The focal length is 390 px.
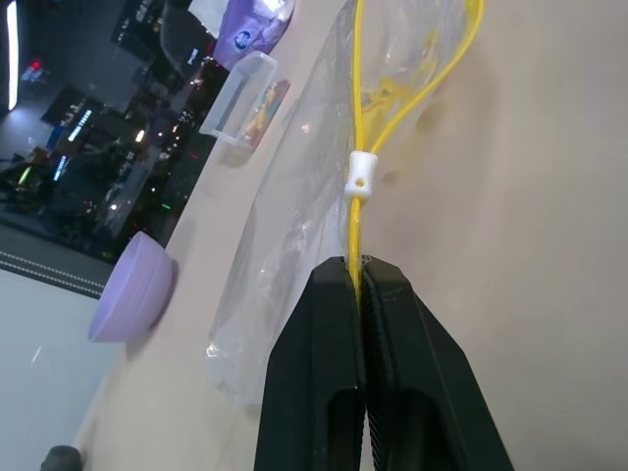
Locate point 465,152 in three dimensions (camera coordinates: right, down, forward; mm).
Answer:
(63, -35, 160)

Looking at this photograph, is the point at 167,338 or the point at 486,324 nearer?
the point at 486,324

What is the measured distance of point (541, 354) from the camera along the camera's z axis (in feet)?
0.35

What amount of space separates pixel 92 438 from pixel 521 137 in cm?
54.8

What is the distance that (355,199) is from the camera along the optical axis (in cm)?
9.4

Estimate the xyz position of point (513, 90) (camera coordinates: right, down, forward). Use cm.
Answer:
(8.0, -5.8, 15.3)

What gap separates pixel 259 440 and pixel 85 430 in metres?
0.58

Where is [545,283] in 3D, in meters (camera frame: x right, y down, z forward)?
(0.069, 0.014, 0.115)

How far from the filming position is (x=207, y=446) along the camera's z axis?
232mm

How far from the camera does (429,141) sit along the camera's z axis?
179 mm

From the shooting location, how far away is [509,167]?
0.14 m

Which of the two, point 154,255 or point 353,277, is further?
point 154,255

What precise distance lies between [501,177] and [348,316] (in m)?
0.10

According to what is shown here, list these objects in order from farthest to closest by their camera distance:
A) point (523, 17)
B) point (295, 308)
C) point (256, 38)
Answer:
1. point (256, 38)
2. point (523, 17)
3. point (295, 308)

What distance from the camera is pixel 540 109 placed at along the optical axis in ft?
0.46

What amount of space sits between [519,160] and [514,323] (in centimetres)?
6.0

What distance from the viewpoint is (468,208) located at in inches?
5.83

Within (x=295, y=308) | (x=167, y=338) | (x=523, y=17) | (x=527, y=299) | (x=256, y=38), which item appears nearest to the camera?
(x=295, y=308)

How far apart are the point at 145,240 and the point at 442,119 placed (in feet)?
1.11

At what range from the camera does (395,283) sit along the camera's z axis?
3.04 inches

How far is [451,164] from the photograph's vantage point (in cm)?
16.3

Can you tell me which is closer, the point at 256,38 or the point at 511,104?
the point at 511,104

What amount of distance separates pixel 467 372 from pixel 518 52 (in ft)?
0.49
